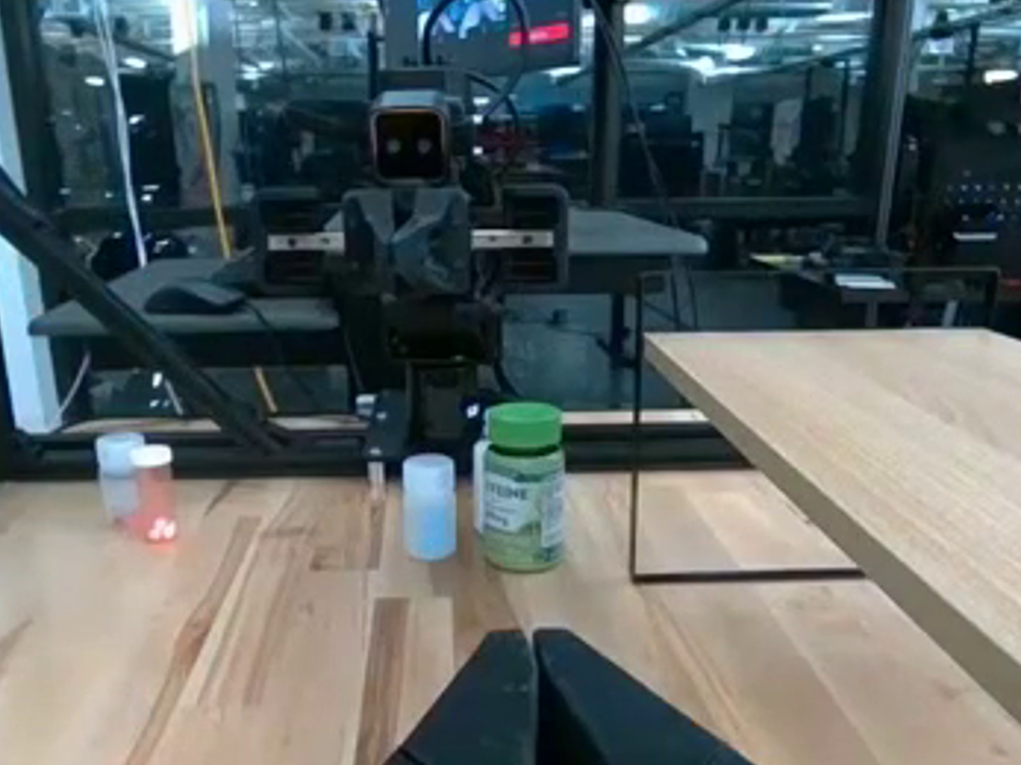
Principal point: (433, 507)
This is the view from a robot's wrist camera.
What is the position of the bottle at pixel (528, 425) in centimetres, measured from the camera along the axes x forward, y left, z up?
55.1, -4.5, 4.6
